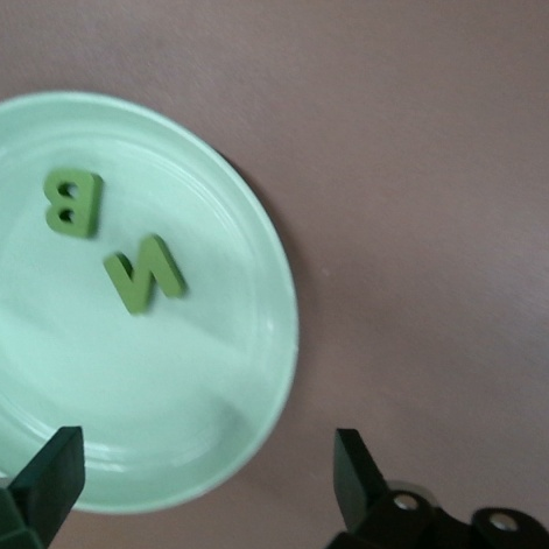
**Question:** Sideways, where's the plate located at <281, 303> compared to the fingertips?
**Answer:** It comes to 2.9 cm right.

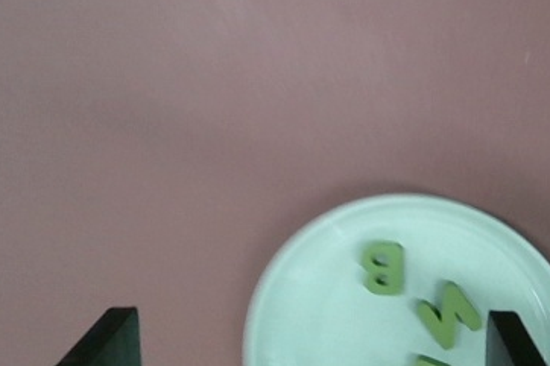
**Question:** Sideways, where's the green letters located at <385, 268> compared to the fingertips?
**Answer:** It comes to 3.2 cm right.

